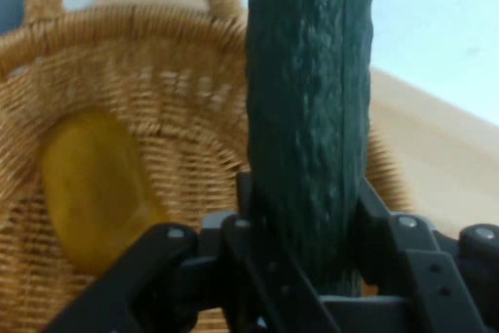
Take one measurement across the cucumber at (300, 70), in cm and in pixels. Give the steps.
Real span ≈ 3.0 cm
Edge pixels: (247, 67), (369, 74)
Span in pixels = √((369 − 247)² + (74 − 67)²) = 122 px
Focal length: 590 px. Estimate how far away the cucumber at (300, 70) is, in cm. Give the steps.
Distance = focal length × real span / span in pixels = 590 × 3.0 / 122 = 14.5 cm
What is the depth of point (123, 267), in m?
0.118
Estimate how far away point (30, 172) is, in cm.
33.3
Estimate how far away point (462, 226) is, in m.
0.339
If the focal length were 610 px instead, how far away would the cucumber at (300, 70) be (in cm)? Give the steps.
Distance = focal length × real span / span in pixels = 610 × 3.0 / 122 = 15.0 cm
